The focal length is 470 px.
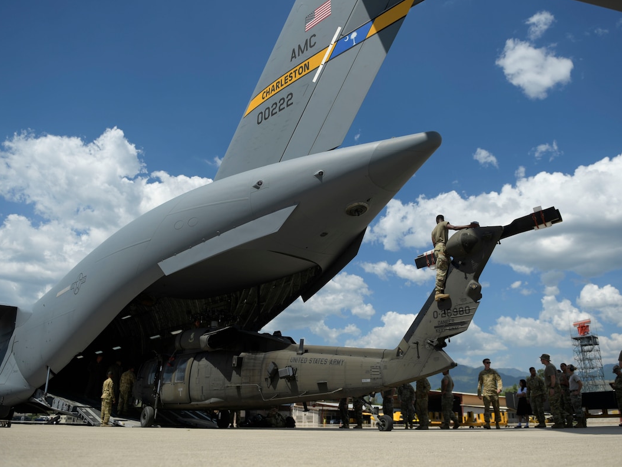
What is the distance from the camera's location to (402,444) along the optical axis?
4.35 meters

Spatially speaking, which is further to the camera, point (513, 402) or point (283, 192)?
point (513, 402)

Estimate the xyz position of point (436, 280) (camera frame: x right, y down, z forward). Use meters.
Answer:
(1.98, 0.73, 7.34)

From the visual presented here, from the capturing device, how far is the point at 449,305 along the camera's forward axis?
712 cm

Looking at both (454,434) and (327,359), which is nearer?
(454,434)

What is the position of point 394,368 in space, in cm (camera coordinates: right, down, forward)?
(130, 211, 730)

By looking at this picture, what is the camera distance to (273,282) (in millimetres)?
11378

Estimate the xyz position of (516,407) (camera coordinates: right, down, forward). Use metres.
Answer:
(5.63, 4.74, 12.64)

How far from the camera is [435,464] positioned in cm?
273

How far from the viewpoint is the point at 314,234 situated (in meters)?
8.60

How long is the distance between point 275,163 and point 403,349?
405cm

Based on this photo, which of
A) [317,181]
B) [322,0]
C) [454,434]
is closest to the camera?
[454,434]

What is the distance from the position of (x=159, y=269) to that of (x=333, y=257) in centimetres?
349

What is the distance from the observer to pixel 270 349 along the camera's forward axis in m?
9.01

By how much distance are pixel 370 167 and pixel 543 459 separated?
199 inches

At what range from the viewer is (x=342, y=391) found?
306 inches

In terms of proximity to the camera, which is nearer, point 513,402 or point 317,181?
point 317,181

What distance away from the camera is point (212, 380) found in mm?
9085

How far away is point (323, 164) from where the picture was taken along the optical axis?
25.1 feet

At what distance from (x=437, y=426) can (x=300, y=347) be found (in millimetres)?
6297

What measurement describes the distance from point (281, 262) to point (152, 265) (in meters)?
2.50

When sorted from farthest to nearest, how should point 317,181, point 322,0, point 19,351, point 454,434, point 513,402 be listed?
point 513,402
point 19,351
point 322,0
point 317,181
point 454,434

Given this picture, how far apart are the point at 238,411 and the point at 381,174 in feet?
21.3
